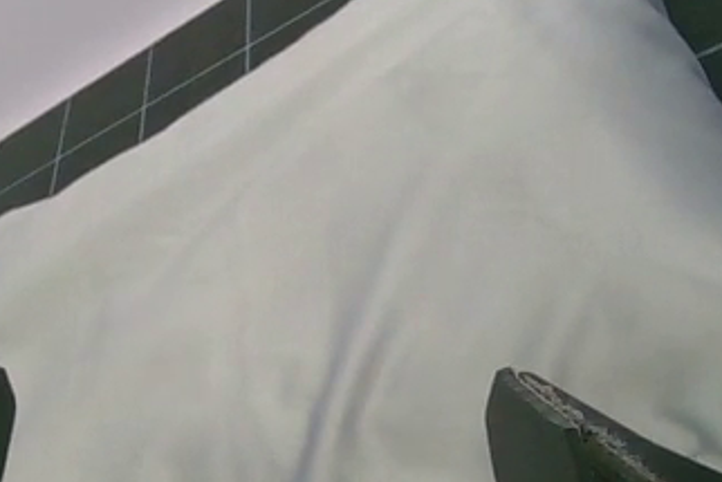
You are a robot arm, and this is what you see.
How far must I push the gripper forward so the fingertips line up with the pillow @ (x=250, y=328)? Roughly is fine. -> 7 in
